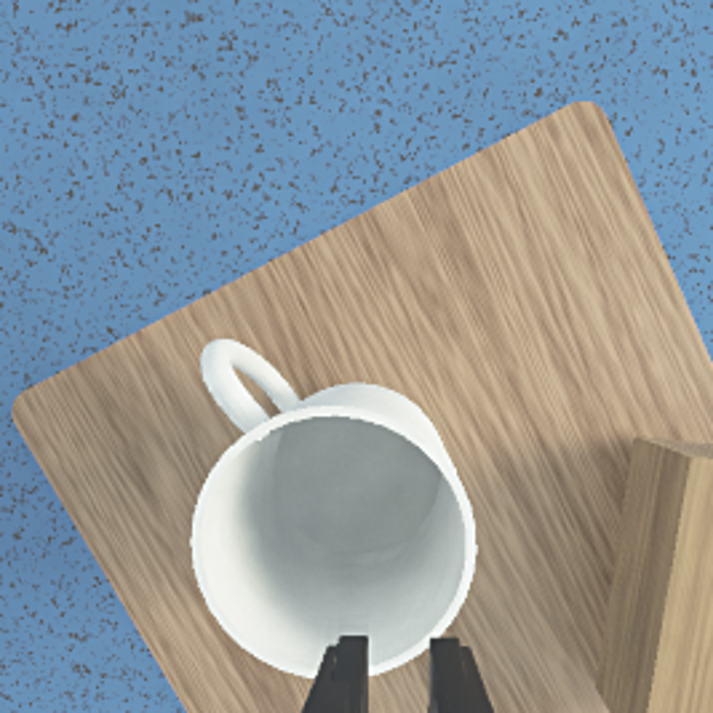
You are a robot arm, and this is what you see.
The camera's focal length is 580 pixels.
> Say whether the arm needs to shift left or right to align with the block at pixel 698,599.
For the block at pixel 698,599, it's right.
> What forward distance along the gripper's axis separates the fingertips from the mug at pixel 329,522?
About 18.0 centimetres along the axis.
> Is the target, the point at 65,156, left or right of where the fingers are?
I'd say left.
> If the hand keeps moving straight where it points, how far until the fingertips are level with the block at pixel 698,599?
12.9 centimetres.
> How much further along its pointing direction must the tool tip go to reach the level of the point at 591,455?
18.5 centimetres forward.
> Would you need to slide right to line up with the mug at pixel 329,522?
No
